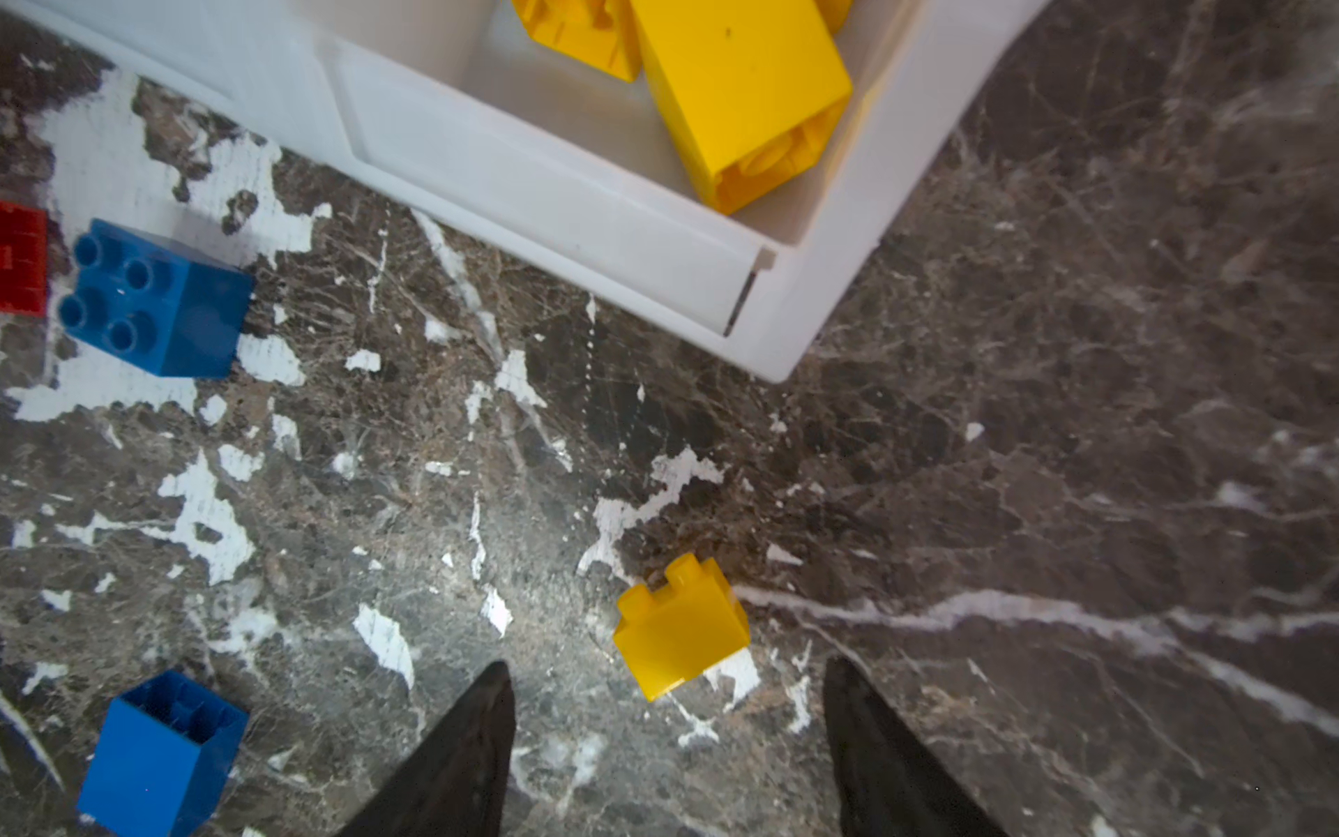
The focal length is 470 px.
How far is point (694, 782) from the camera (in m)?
0.140
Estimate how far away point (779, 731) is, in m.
0.137
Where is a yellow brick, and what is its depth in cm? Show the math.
Pixel: (681, 629)
Edge pixels: (622, 654), (731, 591)
Apparent size = √((731 - 622)² + (654 - 591)²) = 126 px
Actual size ≈ 3.3 cm
Depth = focal length × actual size / apparent size = 470 × 3.3 / 126 = 12.3 cm
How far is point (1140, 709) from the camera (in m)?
0.127
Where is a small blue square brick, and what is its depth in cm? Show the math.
Pixel: (155, 306)
Edge pixels: (135, 365), (171, 241)
Apparent size = √((171 - 135)² + (365 - 241)²) = 129 px
Actual size ≈ 3.3 cm
Depth = focal length × actual size / apparent size = 470 × 3.3 / 129 = 12.0 cm
